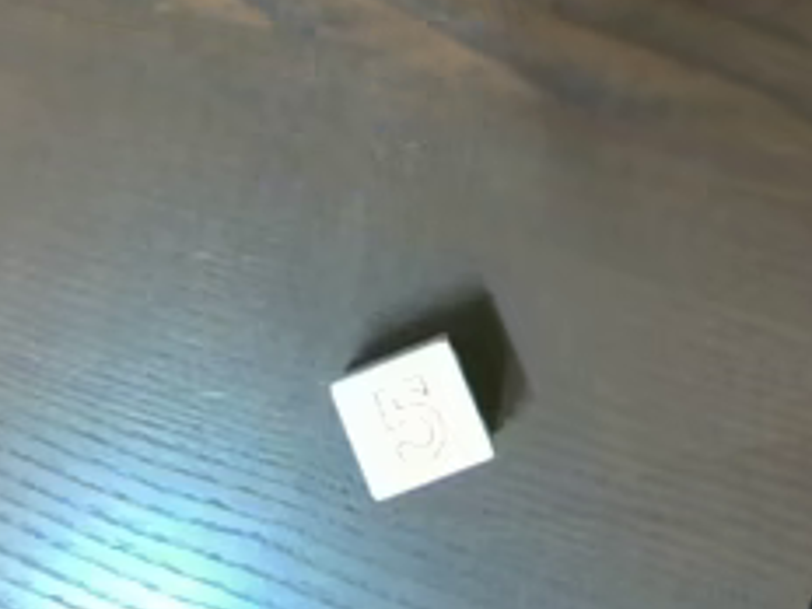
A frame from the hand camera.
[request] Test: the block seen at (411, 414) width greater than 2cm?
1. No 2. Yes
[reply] 2.
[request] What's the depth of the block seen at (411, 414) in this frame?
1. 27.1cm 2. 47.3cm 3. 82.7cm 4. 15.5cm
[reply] 1.
